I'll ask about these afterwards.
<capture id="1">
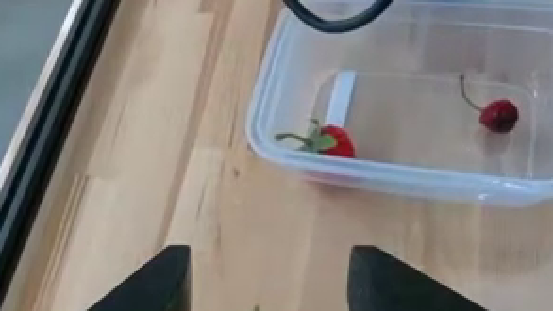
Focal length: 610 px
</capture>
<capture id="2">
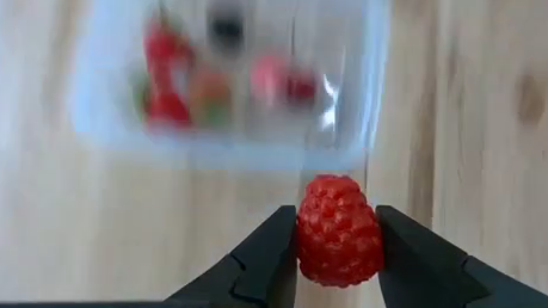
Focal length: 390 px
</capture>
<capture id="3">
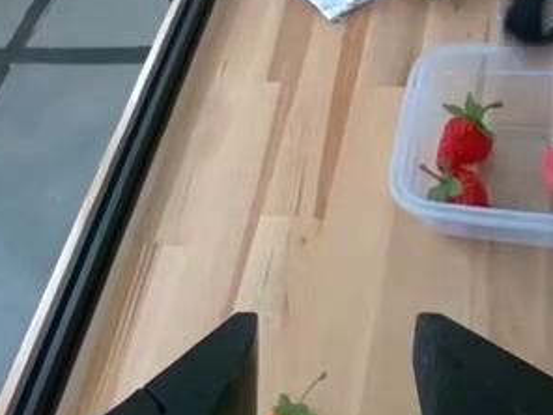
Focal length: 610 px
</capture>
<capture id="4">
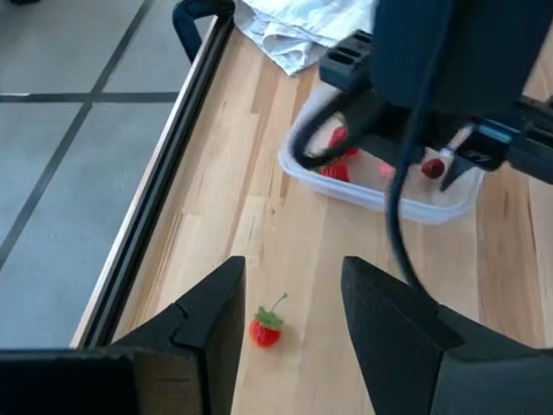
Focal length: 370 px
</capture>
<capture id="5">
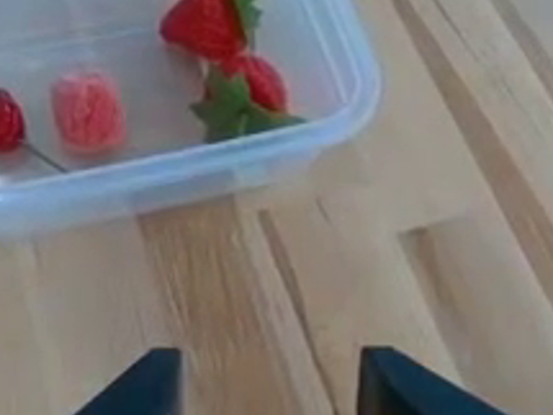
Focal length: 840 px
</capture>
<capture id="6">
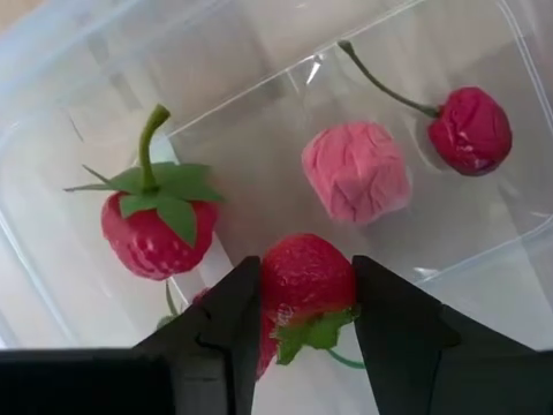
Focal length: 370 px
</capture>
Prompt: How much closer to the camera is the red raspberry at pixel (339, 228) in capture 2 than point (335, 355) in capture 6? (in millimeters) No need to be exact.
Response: 45

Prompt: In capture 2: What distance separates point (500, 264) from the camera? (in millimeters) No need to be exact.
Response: 230

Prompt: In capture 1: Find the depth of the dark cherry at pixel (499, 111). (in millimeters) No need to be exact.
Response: 366

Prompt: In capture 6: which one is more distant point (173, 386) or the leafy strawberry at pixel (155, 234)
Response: leafy strawberry at pixel (155, 234)

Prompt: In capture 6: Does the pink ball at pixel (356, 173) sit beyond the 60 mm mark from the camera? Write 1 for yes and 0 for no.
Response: 1

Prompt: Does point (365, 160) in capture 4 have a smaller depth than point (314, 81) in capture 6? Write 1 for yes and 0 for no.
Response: 0

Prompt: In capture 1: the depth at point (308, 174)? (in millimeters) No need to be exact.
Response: 371

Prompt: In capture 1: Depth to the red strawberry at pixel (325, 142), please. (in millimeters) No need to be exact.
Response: 375

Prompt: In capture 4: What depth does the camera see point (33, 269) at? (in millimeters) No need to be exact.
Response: 1517

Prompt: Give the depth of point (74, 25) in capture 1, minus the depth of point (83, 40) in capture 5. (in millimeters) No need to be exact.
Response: 124

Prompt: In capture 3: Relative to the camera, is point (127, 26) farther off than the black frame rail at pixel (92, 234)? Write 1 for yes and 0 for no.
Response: 1

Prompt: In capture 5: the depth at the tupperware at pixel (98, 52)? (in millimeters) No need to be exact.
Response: 336

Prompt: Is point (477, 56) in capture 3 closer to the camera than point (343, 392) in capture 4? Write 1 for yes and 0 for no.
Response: 0

